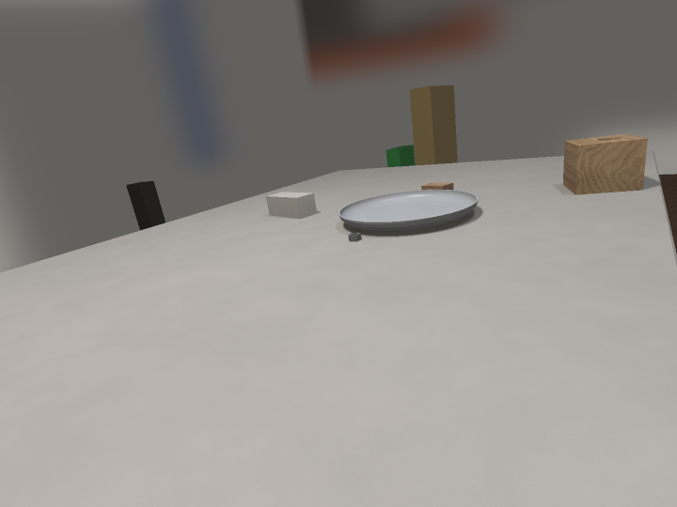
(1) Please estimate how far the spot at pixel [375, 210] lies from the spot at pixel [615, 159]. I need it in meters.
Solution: 0.295
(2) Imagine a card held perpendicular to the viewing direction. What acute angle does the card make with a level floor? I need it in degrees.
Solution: 72
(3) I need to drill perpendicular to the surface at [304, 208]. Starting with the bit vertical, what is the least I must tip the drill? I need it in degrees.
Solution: 89
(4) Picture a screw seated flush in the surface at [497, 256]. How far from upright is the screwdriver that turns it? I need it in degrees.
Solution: 0
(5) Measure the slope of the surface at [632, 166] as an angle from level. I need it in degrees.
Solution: 90
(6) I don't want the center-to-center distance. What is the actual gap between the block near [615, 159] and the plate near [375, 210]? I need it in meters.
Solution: 0.125
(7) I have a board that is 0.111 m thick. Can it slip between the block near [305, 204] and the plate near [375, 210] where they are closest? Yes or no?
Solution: no
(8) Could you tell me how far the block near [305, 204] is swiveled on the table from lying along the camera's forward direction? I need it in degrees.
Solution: 41
